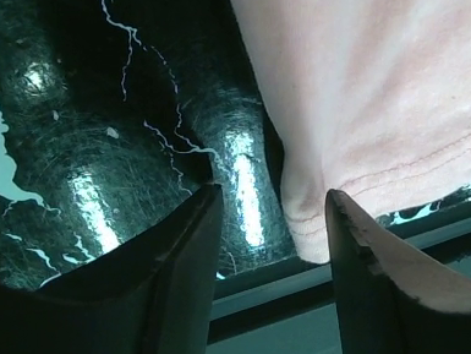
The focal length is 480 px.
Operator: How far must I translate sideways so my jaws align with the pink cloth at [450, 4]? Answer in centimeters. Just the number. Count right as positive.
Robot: 5.1
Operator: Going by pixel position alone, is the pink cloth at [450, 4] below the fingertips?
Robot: no
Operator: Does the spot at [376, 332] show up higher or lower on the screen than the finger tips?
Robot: lower
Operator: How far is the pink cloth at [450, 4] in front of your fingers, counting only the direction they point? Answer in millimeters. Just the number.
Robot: 36
